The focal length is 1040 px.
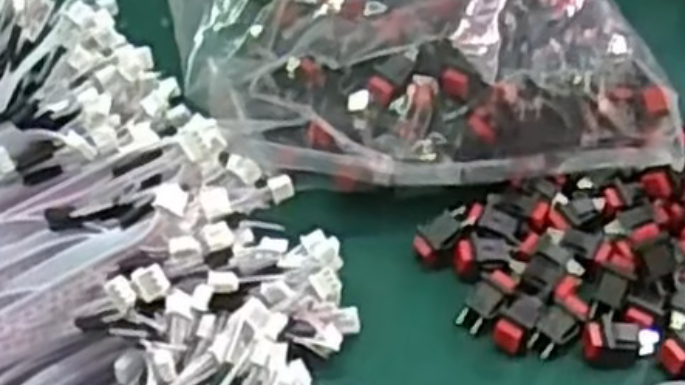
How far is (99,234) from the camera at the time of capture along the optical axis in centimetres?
34.9

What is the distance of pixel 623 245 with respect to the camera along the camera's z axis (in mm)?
391

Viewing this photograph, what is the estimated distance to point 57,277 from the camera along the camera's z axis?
0.347m

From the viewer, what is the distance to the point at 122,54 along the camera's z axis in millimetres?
424

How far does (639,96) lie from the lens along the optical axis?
41.0cm

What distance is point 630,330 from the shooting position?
0.371 metres

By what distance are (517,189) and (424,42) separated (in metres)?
0.069

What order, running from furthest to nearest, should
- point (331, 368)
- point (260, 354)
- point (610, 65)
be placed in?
point (610, 65), point (331, 368), point (260, 354)

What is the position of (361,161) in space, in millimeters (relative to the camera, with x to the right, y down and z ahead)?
(7, -12, 401)

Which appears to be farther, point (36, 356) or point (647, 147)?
point (647, 147)

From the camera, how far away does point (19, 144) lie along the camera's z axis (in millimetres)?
388

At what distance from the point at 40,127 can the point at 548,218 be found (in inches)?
7.65

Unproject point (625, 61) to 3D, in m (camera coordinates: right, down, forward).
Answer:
(0.113, -0.052, 0.409)

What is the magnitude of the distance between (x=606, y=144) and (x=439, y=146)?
0.068 meters

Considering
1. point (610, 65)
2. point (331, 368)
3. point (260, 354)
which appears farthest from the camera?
point (610, 65)

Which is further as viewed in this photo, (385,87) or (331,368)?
(385,87)

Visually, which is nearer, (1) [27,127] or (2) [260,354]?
(2) [260,354]

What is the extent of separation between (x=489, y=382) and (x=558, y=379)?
2.5 centimetres

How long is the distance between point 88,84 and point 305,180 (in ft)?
0.308

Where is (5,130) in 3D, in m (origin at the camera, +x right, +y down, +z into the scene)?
(-0.123, -0.023, 0.389)

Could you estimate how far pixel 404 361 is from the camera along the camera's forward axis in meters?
0.377

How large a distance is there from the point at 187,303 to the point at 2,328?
0.061 meters

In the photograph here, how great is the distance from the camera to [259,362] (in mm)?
331
